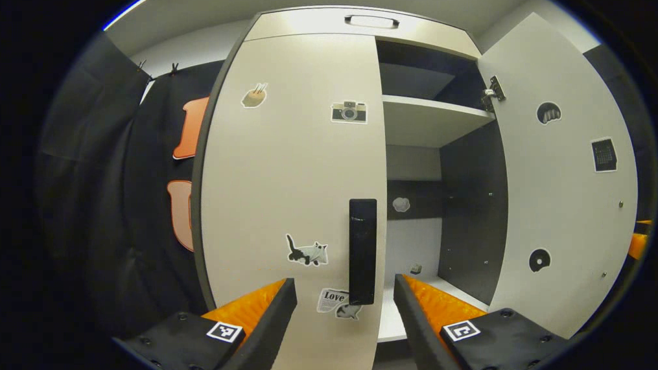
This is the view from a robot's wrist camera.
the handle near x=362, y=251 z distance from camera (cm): 21.0
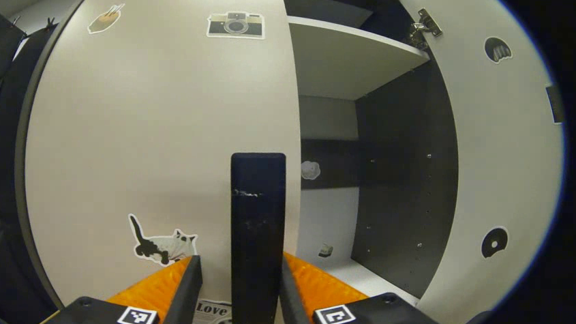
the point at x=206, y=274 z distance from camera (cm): 13.8
